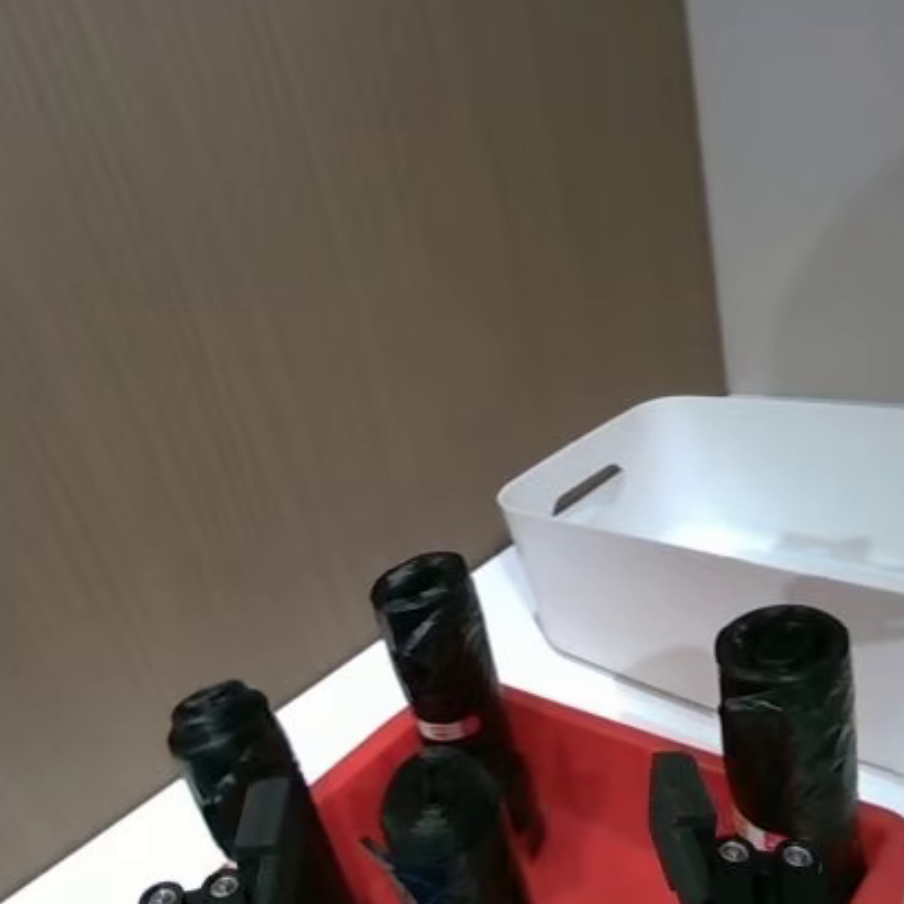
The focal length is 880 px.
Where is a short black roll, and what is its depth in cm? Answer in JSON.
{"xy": [783, 654], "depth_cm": 27.9}
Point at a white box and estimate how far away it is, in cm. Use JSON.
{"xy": [690, 515], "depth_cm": 67.3}
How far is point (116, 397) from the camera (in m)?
0.508
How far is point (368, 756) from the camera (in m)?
0.433
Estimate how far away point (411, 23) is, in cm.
60.5
